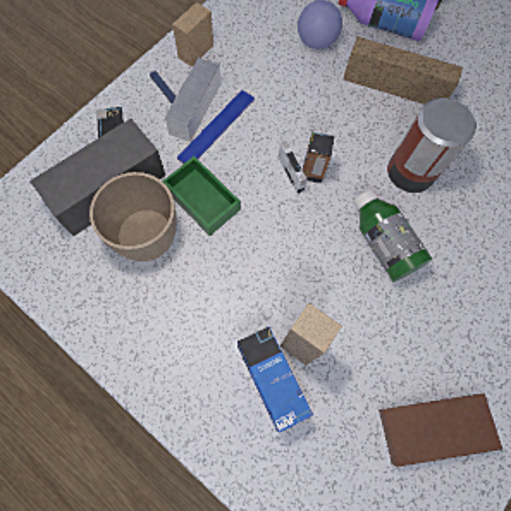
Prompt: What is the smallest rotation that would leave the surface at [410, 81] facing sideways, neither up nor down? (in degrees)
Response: about 0°

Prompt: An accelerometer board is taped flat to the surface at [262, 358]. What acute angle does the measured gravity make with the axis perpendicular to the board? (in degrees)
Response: about 0°

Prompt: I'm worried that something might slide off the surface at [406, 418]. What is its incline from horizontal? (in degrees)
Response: about 0°

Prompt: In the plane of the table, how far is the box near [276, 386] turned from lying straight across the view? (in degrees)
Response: about 64°

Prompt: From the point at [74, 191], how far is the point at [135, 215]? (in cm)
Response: about 9cm

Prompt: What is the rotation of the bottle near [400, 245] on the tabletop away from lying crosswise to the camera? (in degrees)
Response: about 63°

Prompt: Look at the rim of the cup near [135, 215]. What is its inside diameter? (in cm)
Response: about 9cm

